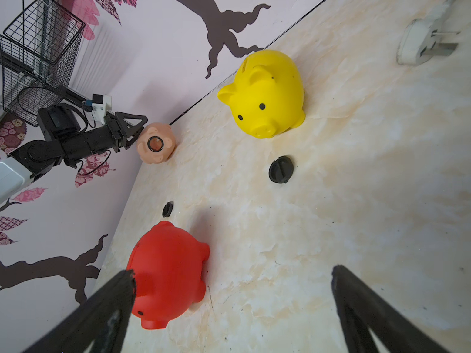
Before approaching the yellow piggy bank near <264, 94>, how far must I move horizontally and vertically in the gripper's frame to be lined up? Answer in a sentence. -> Move 37 millimetres right and 48 millimetres up.
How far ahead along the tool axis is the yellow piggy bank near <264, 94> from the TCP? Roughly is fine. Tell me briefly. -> About 194 millimetres.
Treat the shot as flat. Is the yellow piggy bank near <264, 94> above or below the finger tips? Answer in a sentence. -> In the shot, the yellow piggy bank near <264, 94> is above the finger tips.
